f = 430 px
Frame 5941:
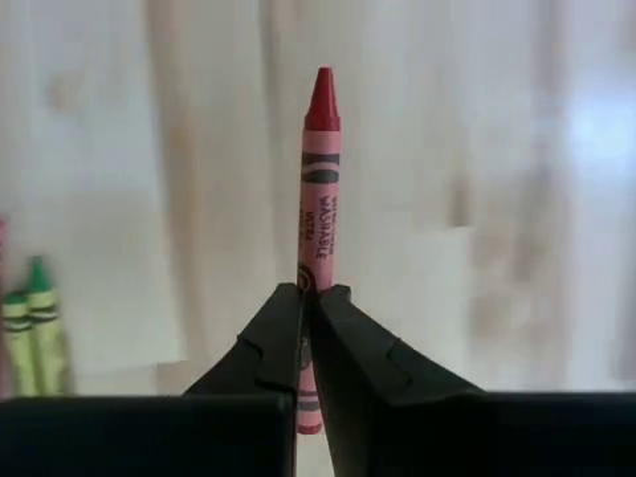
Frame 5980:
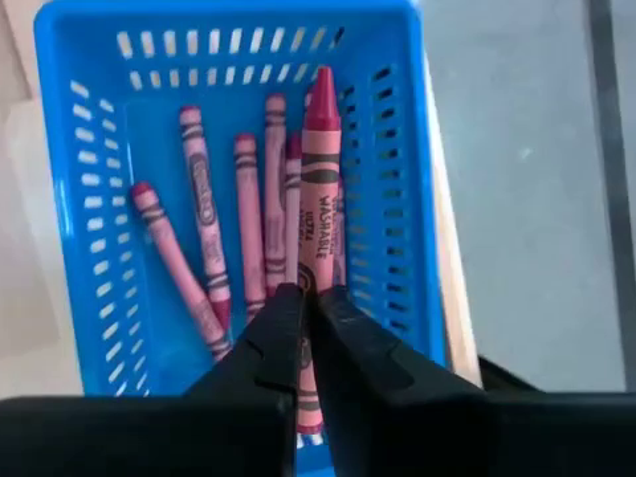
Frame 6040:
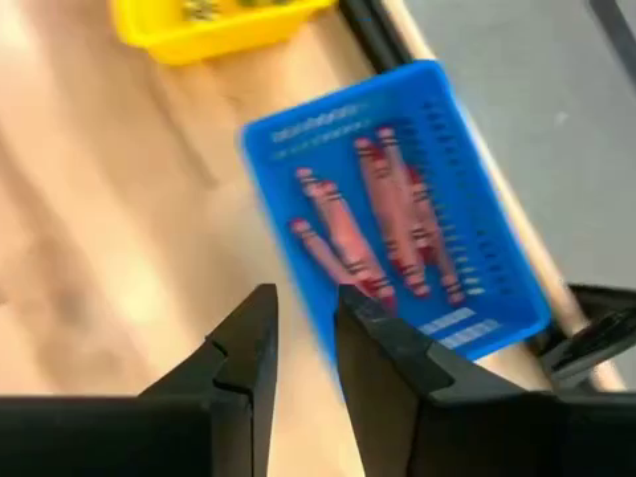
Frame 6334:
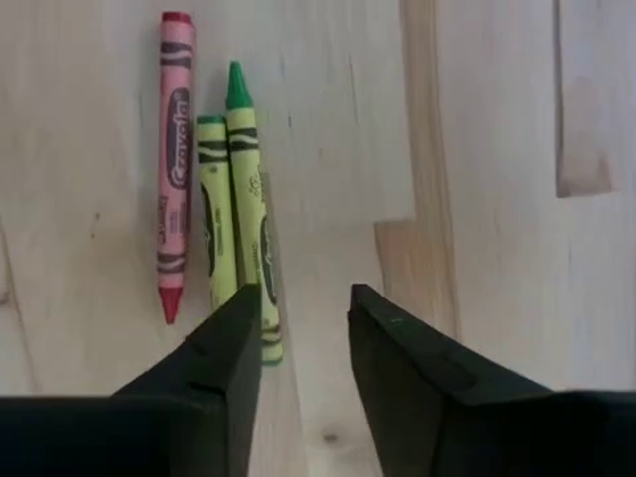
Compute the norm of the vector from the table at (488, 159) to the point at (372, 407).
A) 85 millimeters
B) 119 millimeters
A) 85 millimeters

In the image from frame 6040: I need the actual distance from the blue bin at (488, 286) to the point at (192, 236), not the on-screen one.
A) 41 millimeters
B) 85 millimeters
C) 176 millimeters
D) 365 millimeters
C) 176 millimeters

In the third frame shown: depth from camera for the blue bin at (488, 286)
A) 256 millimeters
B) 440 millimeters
A) 256 millimeters

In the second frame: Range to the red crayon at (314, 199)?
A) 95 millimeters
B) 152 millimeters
A) 95 millimeters

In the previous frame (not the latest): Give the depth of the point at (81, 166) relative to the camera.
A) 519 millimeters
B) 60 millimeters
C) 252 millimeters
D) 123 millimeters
C) 252 millimeters

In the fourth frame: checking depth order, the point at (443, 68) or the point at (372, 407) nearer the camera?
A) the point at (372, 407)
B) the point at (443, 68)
A) the point at (372, 407)

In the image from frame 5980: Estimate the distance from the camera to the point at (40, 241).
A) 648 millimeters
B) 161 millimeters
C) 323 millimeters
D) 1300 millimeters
B) 161 millimeters

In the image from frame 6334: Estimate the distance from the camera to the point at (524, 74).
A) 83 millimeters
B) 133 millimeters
B) 133 millimeters

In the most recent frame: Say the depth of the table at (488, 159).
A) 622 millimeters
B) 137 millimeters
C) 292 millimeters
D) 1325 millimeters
B) 137 millimeters

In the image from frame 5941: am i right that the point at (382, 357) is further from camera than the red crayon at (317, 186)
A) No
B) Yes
A) No

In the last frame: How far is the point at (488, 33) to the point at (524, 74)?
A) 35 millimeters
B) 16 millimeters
B) 16 millimeters

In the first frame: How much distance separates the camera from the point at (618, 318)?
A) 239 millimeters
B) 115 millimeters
A) 239 millimeters

